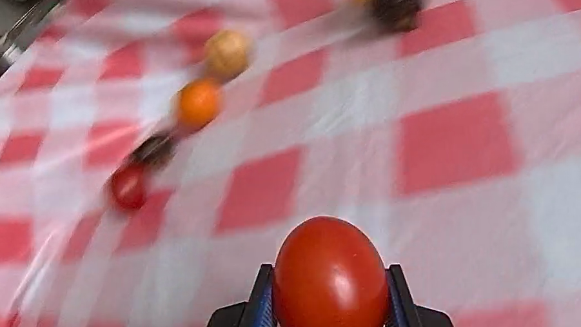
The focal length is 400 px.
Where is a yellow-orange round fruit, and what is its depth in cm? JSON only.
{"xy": [200, 96], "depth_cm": 30.4}
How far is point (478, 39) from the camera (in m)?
0.216
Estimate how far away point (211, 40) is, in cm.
33.6
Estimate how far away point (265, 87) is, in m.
0.309
